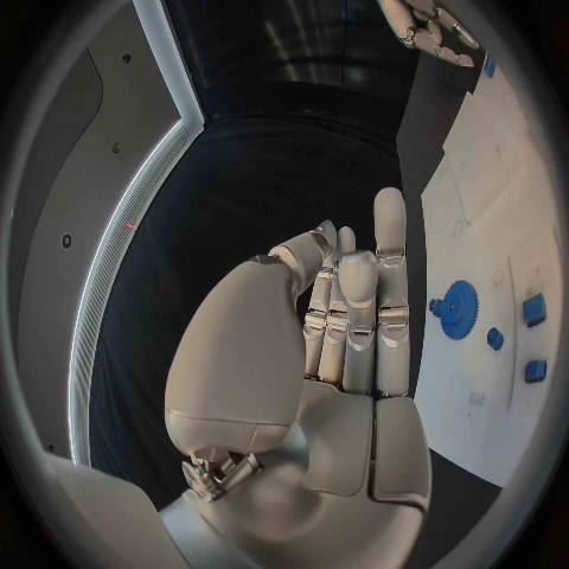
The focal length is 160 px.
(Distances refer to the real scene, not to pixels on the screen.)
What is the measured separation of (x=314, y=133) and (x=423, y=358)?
106.2cm

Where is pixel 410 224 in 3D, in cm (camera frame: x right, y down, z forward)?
(31.4, -12.5, 32.9)

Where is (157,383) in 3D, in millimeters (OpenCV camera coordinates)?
(-651, 391, 591)

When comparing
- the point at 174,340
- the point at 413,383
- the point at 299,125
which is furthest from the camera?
the point at 299,125

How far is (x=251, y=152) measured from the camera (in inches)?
33.84

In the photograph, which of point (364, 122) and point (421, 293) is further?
point (364, 122)

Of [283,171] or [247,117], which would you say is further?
[247,117]

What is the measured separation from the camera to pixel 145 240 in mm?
853

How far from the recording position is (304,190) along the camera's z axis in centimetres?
70.6

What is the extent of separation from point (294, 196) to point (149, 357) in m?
0.984

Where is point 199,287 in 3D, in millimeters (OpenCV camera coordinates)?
(-397, 6, 669)

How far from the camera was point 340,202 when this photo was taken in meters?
0.657

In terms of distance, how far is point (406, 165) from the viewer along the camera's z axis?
370mm

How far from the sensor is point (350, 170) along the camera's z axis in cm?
70.3

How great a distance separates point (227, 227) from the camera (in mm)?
727

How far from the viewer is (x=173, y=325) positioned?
2.127 feet

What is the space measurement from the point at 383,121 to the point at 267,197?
91.5 cm

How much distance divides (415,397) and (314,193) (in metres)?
0.703

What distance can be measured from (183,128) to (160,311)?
4.334ft

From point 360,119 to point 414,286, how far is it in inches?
42.35

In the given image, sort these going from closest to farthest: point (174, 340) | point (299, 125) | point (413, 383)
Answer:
1. point (413, 383)
2. point (174, 340)
3. point (299, 125)

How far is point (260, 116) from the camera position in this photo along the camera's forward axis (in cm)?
100.2

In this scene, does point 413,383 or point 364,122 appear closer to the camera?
point 413,383
